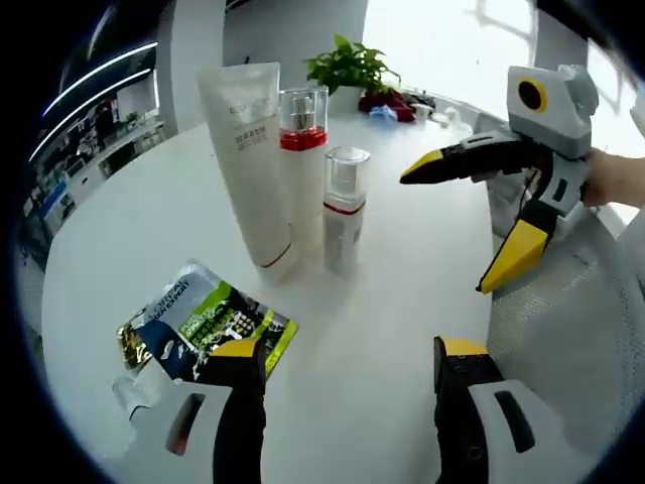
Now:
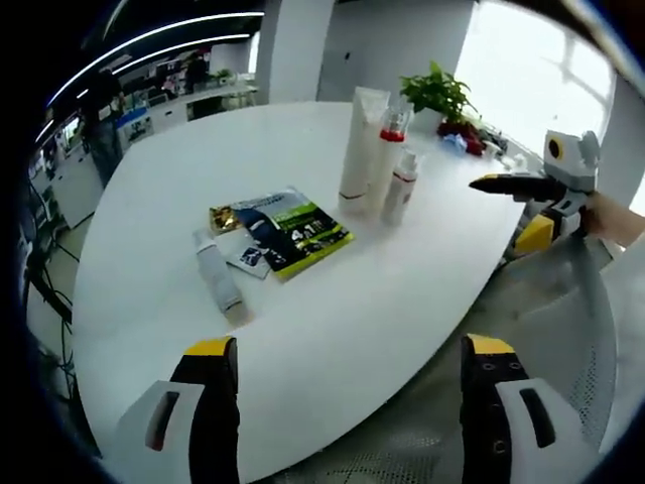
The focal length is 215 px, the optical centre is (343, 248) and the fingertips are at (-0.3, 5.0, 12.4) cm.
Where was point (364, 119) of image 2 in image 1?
[238, 130]
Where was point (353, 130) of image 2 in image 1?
[222, 159]
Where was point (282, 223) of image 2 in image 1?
[195, 337]
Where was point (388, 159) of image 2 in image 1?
[308, 180]
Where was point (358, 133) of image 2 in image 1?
[234, 160]
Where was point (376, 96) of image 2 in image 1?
[252, 76]
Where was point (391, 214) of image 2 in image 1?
[339, 260]
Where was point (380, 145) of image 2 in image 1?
[288, 160]
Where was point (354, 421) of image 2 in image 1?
out of view
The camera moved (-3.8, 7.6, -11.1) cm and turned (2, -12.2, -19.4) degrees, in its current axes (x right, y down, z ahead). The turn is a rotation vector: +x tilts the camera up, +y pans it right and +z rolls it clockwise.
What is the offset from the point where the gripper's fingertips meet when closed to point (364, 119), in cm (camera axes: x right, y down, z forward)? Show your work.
In image 1: (238, 130)
Lens distortion: too large to triangulate
Depth ≈ 21.7 cm
Right of the camera ≈ 2.4 cm
Down from the camera ≈ -15.1 cm
From the fingertips = (right, down, depth) - fingertips = (2.4, -15.1, 21.7) - (-0.3, 5.0, 12.4) = (2.7, -20.1, 9.3) cm
Between the fingers? no
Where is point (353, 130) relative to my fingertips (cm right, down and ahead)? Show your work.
In image 1: (222, 159)
Lens distortion: too large to triangulate
Depth ≈ 22.7 cm
Right of the camera ≈ 1.2 cm
Down from the camera ≈ -14.0 cm
From the fingertips = (right, down, depth) - fingertips = (1.2, -14.0, 22.7) - (-0.3, 5.0, 12.4) = (1.5, -19.0, 10.3) cm
Between the fingers? no
